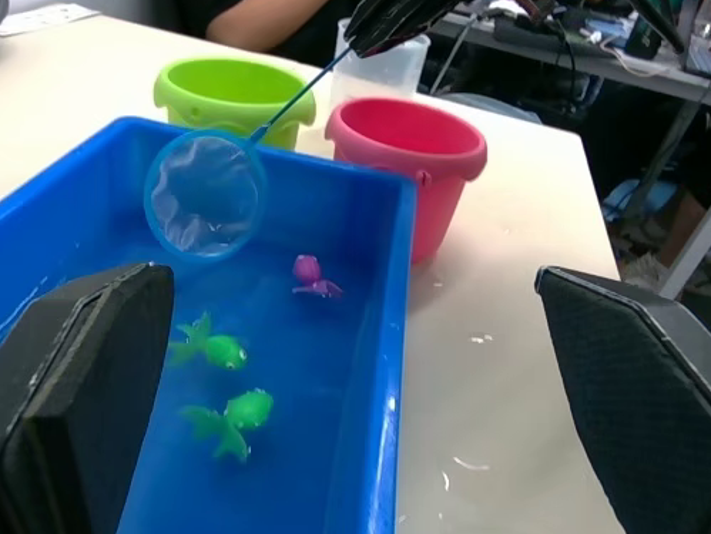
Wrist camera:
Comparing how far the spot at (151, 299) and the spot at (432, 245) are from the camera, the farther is the spot at (432, 245).
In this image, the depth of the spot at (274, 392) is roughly twenty-seven centimetres.
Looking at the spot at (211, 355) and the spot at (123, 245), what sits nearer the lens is the spot at (211, 355).
